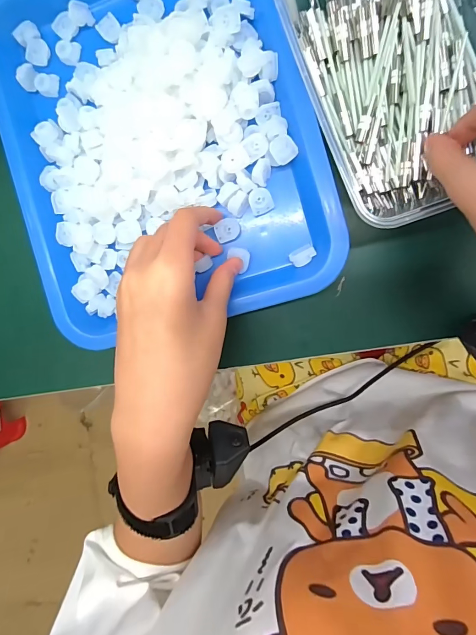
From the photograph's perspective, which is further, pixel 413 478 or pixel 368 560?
pixel 413 478

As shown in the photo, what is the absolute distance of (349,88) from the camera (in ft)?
0.702

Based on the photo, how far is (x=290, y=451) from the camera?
41.8cm

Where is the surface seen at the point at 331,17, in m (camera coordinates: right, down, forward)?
(0.058, -0.187, 0.203)

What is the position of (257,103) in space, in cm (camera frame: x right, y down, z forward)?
(1.3, -15.1, 23.4)

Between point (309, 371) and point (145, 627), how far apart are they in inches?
12.44

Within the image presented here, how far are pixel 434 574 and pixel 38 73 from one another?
440mm

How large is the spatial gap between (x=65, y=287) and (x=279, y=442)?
28.8cm

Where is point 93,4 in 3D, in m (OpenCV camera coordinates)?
(-0.115, -0.250, 0.251)

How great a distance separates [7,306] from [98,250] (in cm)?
22.4

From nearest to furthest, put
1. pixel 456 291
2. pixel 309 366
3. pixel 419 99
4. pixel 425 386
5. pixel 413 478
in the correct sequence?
pixel 419 99 → pixel 456 291 → pixel 413 478 → pixel 425 386 → pixel 309 366

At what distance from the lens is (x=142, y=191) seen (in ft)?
0.800

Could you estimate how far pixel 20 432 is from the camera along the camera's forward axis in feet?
3.896

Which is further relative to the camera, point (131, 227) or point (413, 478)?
point (413, 478)

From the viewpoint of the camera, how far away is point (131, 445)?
0.204 m

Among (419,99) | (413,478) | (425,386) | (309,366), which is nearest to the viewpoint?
(419,99)

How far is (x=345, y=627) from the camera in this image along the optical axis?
0.696 feet

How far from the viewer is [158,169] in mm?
237

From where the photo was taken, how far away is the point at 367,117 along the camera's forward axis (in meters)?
0.213

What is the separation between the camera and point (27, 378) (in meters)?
0.434

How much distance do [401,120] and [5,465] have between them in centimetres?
159.9

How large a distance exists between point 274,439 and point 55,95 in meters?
0.403

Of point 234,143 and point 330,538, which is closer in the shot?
point 234,143
